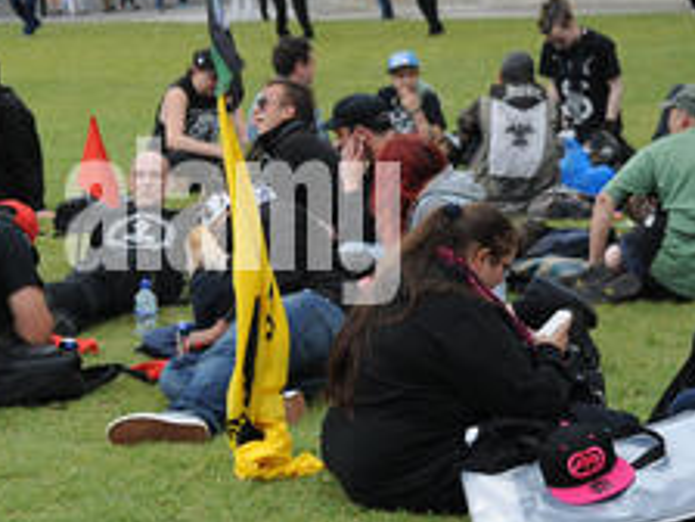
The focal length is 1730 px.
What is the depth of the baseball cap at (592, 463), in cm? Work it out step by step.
Endpoints: (539, 468), (635, 468)
Physical span ≈ 29.0 cm
Span in pixels = 635 - 539 = 96 px
Depth = focal length · physical span / span in pixels = 1730 · 29.0 / 96 = 522.6 cm
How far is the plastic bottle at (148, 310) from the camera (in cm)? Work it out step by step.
Endpoints: (145, 277), (145, 334)
Physical span ≈ 29.9 cm
Span in pixels = 334 - 277 = 57 px
Depth = focal length · physical span / span in pixels = 1730 · 29.9 / 57 = 907.5 cm
